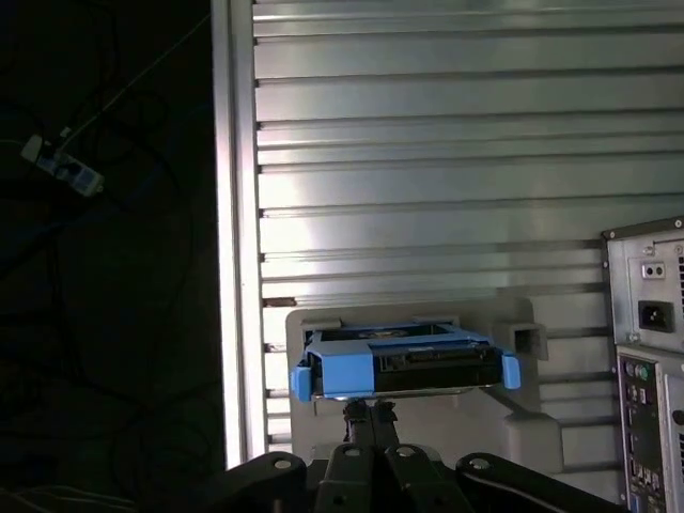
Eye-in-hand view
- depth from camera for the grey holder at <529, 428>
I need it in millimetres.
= 229
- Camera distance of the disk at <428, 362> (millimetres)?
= 220
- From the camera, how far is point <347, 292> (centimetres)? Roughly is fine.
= 38
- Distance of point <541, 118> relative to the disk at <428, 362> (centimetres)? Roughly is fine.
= 29
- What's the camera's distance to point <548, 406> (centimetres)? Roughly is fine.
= 37
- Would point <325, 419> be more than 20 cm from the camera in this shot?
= yes
